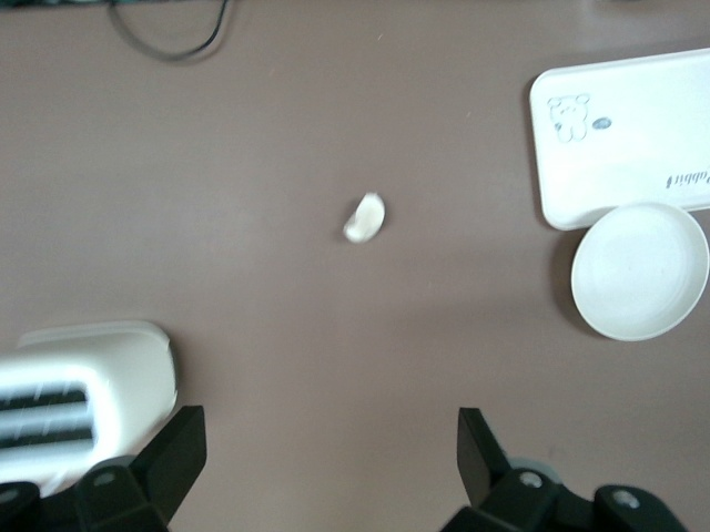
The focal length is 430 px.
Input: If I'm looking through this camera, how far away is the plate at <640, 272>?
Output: about 62.5 centimeters
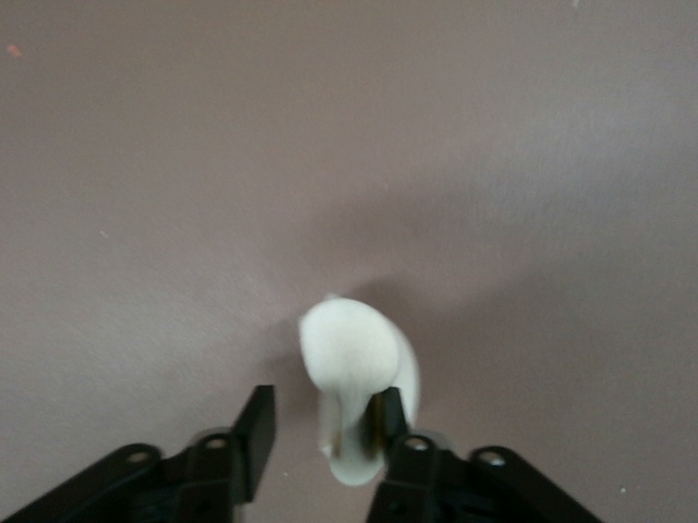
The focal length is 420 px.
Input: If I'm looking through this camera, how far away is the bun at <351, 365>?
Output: about 15.9 centimeters
